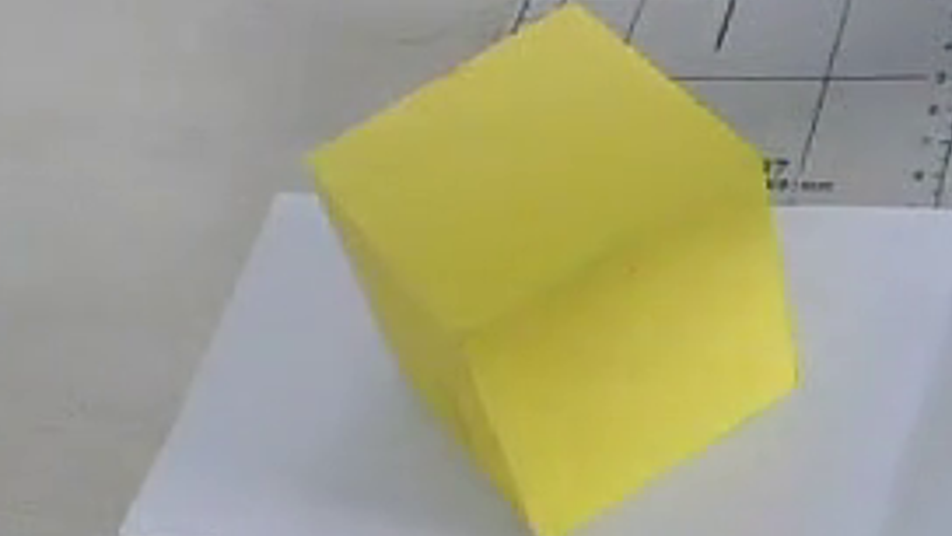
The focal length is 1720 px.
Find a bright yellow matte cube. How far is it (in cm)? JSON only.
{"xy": [554, 225], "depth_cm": 28.7}
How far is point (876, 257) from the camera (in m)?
0.348
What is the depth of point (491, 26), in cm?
48.8
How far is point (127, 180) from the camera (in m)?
0.486
